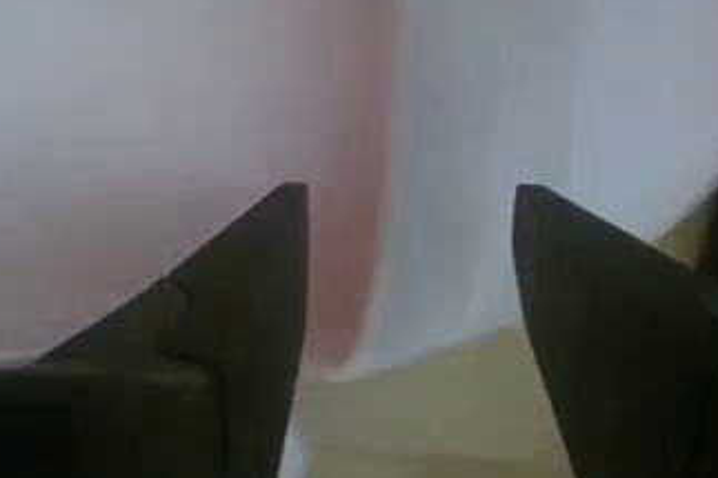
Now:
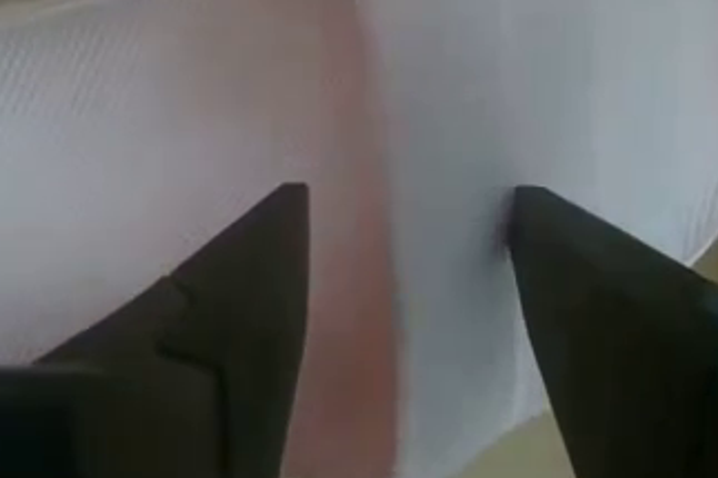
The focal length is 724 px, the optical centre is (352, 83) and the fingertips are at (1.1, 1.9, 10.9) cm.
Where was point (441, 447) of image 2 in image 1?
[399, 344]
